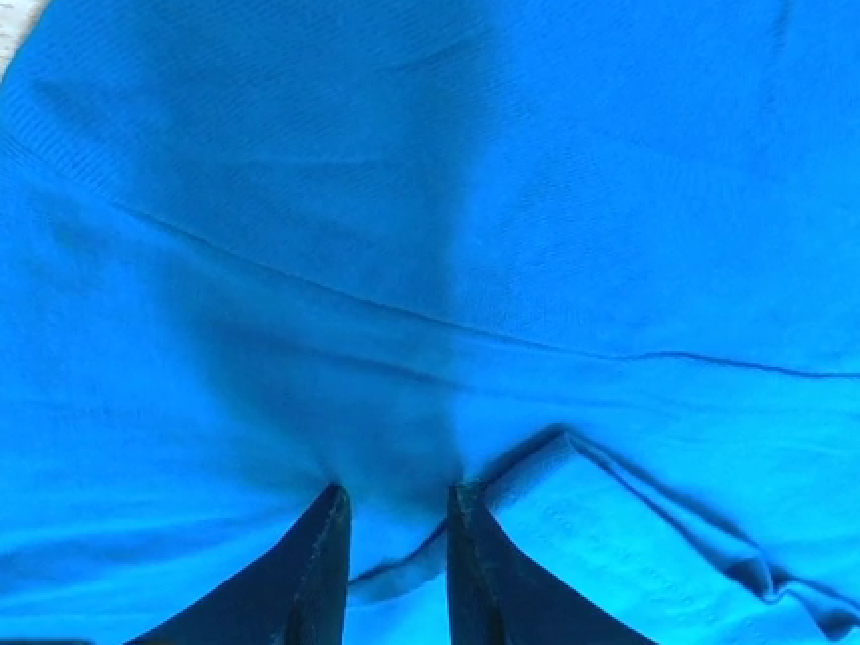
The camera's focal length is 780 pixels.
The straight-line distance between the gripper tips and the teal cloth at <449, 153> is seven centimetres.
